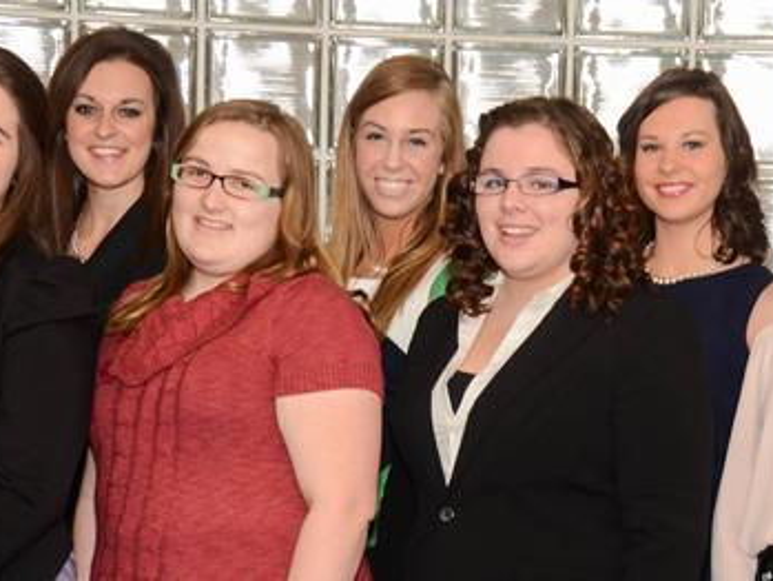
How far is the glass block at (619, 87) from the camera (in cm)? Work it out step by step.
Edge pixels: (578, 62), (684, 62)
Actual size ≈ 27.5 cm
Size in pixels = 684 − 578 = 106 px
Focal length ≈ 1430 px
Distance = focal length × actual size ÷ size in pixels = 1430 × 27.5 ÷ 106 = 371.0 cm
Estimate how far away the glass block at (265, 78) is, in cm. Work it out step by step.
Edge pixels: (208, 85), (317, 85)
Actual size ≈ 28.2 cm
Size in pixels = 317 − 208 = 109 px
Distance = focal length × actual size ÷ size in pixels = 1430 × 28.2 ÷ 109 = 370.0 cm
